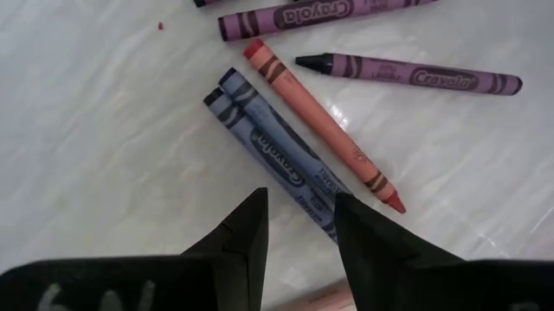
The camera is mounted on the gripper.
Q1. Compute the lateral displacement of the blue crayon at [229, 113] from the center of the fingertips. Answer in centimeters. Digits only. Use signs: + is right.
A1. -3.0

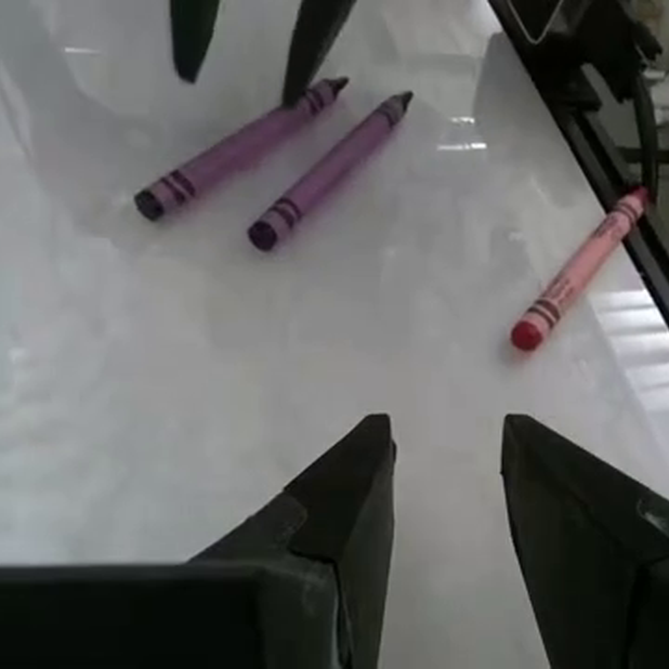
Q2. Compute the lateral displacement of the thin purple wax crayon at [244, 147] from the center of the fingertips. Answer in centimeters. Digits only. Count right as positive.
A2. -5.6

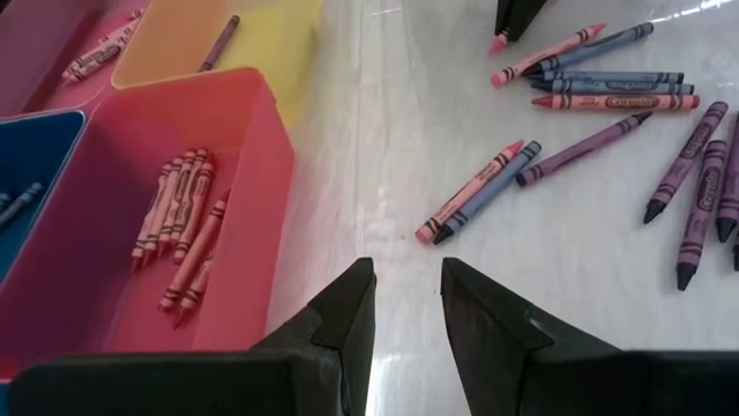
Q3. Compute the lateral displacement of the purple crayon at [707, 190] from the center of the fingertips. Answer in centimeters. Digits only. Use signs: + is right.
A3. +16.6

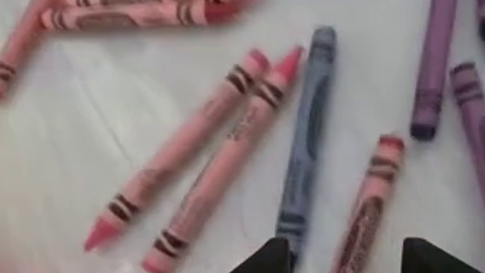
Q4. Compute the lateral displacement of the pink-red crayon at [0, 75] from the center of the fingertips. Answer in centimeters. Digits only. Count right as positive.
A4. -14.4

